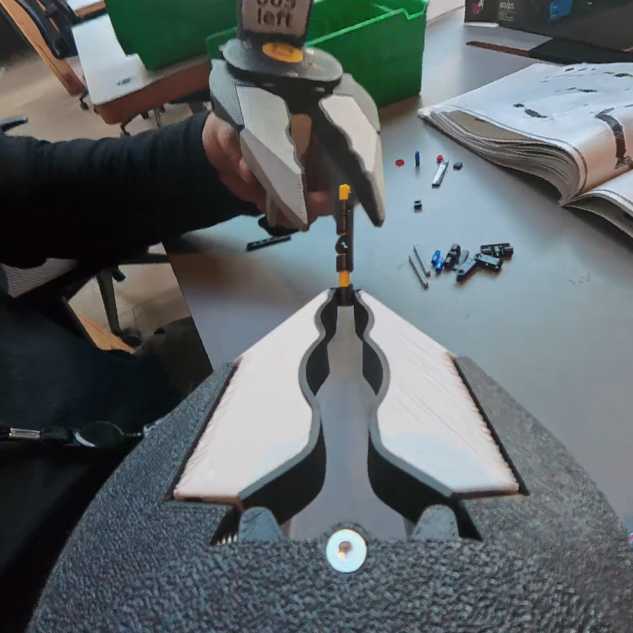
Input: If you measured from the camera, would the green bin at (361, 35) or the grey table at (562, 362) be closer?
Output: grey table
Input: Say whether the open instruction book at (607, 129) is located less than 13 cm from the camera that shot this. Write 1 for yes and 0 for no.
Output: 0
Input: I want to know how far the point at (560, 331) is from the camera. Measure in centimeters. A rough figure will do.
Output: 23
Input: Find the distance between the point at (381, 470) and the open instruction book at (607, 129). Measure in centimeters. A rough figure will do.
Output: 36
